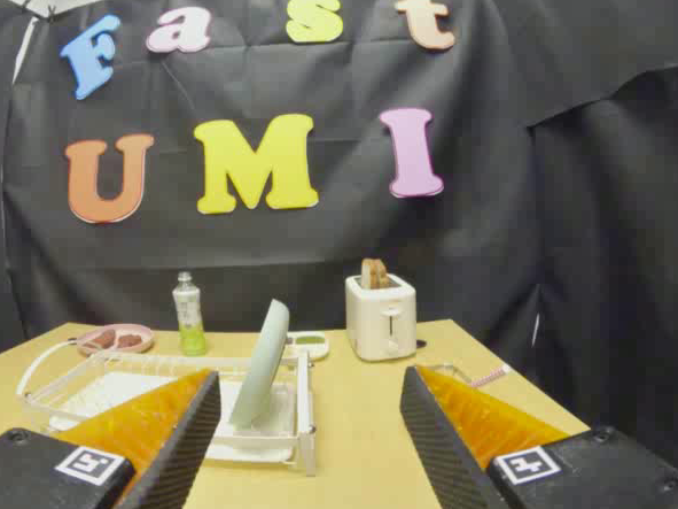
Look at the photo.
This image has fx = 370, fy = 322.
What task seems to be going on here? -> The gripper seems to be placing a plate in a rack or taking one out, though it isn't holding anything yet.
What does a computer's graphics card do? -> It processes and produces the images that are shown on a screen.
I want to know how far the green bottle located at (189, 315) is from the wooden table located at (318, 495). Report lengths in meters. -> Just about 0.578 metres.
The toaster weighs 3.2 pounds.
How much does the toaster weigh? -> The toaster weighs 3.2 pounds.
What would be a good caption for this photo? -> A gripper faces a table with kitchen items in front of a black backdrop with colourful letters.
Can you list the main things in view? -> Dish rack, plate, bottle, toaster with bread, pink dish, table, colourful letters, gripper fingers
